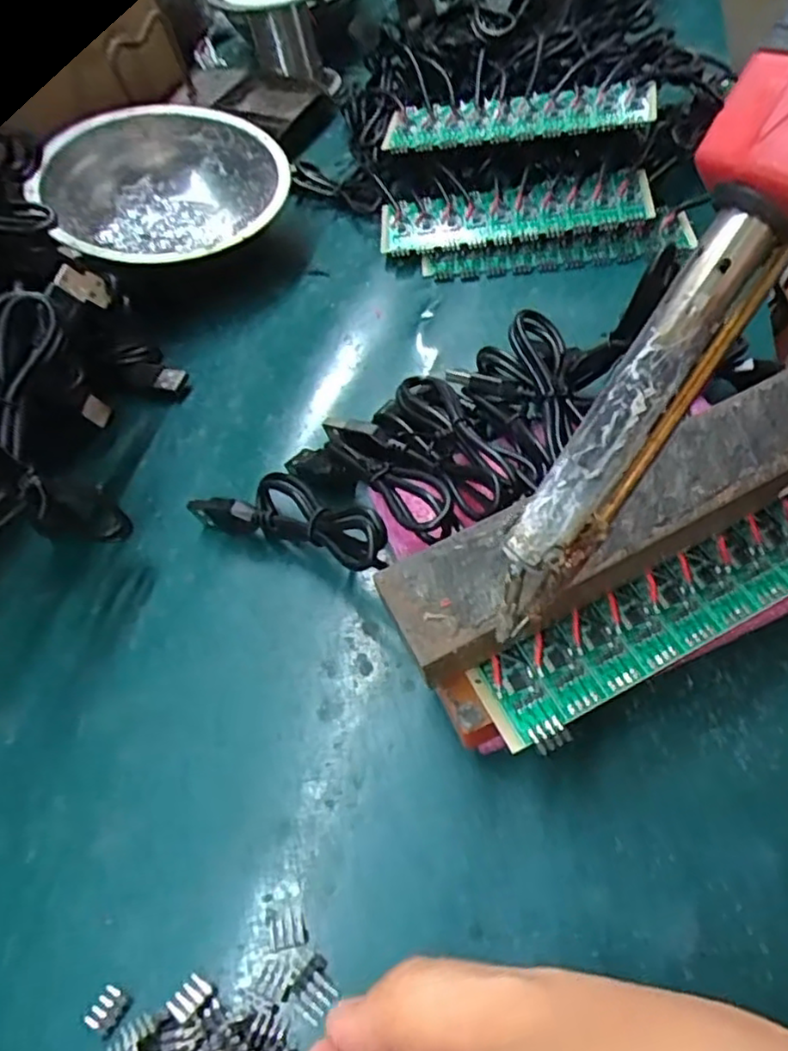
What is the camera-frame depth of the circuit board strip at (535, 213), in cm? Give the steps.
Edges: (380, 235), (652, 194)
Physical span across the view ≈ 14.6 cm
Span in the image = √((652 − 380)² + (235 − 194)²) = 275 px
Focal length ≈ 680 px
Distance = focal length × physical span / span in the image = 680 × 14.6 / 275 = 36.1 cm
